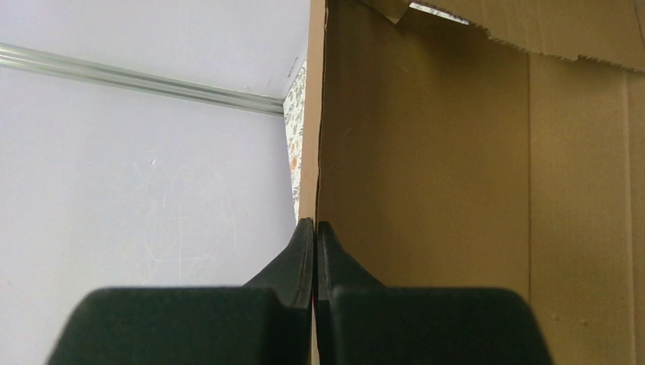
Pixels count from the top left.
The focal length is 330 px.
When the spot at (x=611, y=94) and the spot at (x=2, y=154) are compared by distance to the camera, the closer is the spot at (x=611, y=94).
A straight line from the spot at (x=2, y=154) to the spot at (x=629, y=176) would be 80.8 cm long.
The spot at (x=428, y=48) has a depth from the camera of 21.1 cm.
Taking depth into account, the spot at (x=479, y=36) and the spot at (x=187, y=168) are 60.4 cm apart.
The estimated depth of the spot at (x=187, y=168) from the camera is 67.9 cm.
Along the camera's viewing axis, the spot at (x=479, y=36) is 22.4 cm out.
